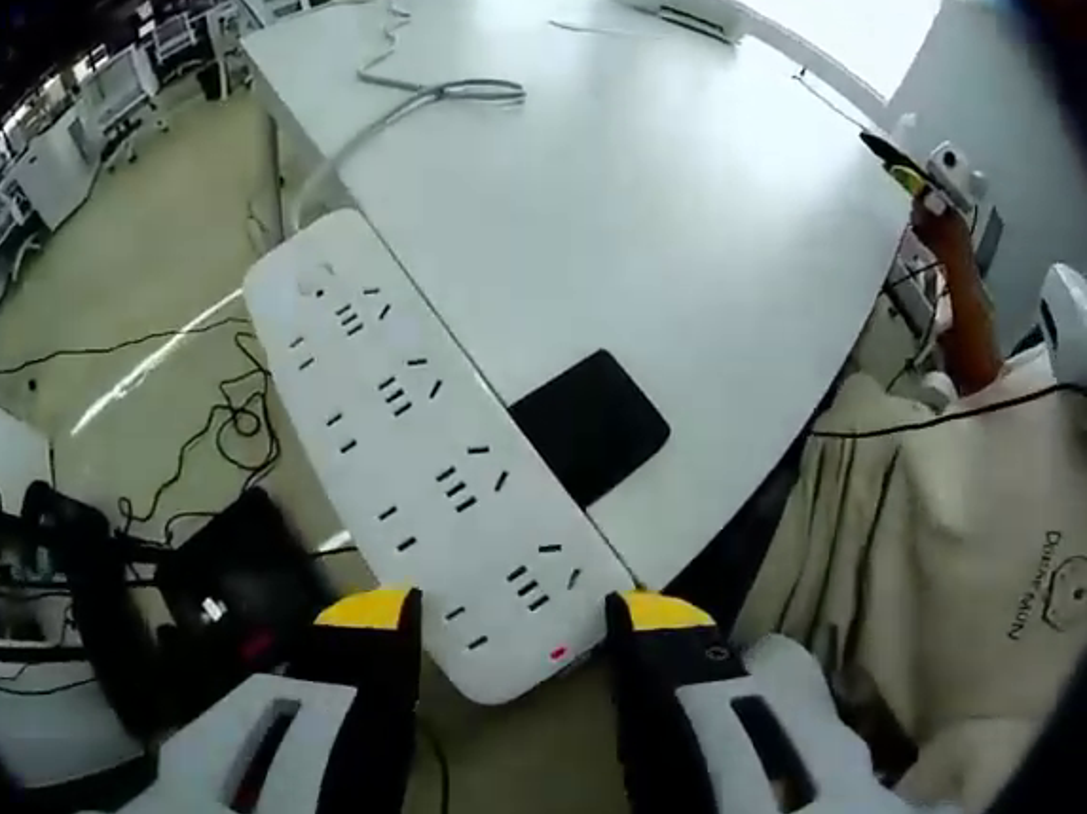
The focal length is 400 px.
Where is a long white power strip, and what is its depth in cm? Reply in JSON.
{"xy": [452, 507], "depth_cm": 13.3}
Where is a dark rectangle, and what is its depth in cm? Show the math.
Position in the image: (596, 427)
Edges: (556, 377), (629, 474)
Apparent size = sqrt((629 - 556)**2 + (474 - 377)**2) = 121 px
Actual size ~ 5.0 cm
Distance from the camera = focal length * actual size / apparent size = 400 * 5.0 / 121 = 16.5 cm
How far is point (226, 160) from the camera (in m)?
1.363
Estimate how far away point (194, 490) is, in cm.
80.5
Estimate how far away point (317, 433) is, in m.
0.141
